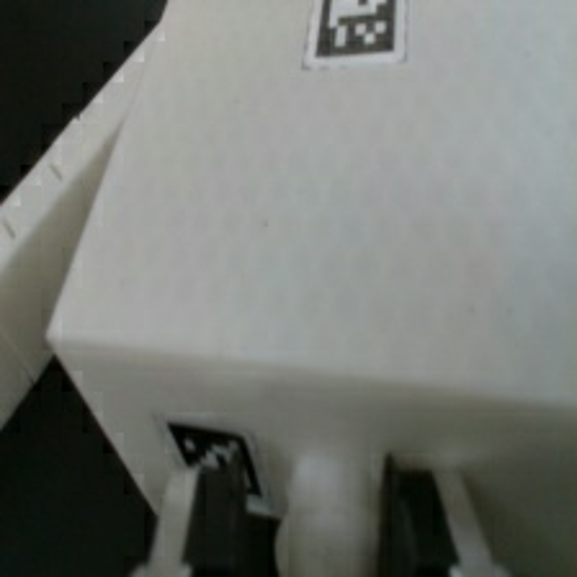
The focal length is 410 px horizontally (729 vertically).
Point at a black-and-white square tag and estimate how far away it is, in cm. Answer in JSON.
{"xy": [341, 32], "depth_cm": 10.6}
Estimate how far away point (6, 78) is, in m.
0.25
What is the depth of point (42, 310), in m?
0.15
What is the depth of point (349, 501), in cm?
7.6
